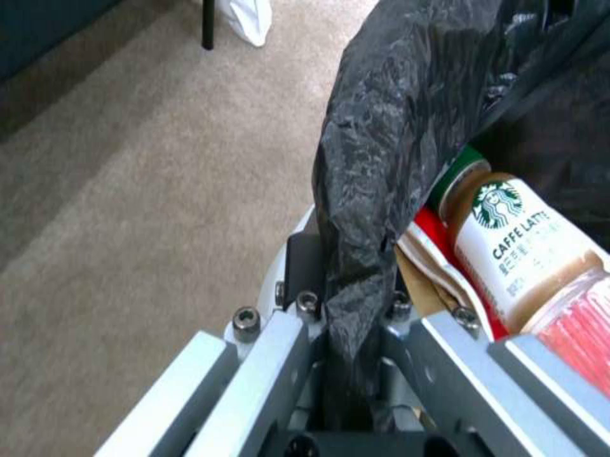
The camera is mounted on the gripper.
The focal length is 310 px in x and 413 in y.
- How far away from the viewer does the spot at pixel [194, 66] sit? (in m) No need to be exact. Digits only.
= 0.66
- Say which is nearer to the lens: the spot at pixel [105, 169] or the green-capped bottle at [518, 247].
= green-capped bottle at [518, 247]
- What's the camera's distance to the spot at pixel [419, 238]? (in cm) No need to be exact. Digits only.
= 18
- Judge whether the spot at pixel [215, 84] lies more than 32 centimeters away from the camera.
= Yes.
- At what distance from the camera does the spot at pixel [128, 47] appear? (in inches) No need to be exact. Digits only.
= 24
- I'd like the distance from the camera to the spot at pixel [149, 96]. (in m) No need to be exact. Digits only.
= 0.59
